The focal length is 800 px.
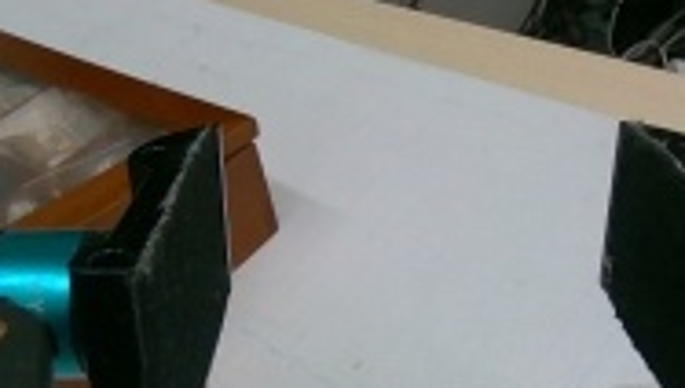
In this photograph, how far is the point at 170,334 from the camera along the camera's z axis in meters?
0.082

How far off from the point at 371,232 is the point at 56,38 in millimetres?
324

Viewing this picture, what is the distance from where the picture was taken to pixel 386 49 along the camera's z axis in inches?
19.95

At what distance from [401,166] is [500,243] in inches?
2.92

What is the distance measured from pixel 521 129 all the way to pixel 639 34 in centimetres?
137.3

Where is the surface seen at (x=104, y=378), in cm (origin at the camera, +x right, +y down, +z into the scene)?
(-2.3, 1.8, 7.6)

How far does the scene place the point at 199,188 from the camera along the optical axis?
0.320ft

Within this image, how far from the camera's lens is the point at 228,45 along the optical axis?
0.520 m

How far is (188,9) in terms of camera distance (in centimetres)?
57.3

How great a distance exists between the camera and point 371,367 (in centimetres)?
30.4

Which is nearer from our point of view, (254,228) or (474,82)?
(254,228)

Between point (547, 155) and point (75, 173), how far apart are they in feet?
0.715

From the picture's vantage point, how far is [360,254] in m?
0.352

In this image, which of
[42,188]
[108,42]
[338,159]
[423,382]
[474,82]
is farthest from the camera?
[108,42]

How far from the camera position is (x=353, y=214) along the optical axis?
37.4cm

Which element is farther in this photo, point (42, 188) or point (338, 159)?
point (338, 159)

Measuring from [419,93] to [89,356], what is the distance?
37.9cm

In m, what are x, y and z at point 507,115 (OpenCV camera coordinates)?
(0.085, -0.040, 0.414)

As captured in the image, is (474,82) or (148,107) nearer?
(148,107)

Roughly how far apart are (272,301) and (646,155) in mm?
254

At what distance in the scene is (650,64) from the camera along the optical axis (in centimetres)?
155.2

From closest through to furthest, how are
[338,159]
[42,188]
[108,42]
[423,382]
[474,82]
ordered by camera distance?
[423,382] → [42,188] → [338,159] → [474,82] → [108,42]

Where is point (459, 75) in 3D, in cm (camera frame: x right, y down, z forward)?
(6.6, -6.6, 45.0)
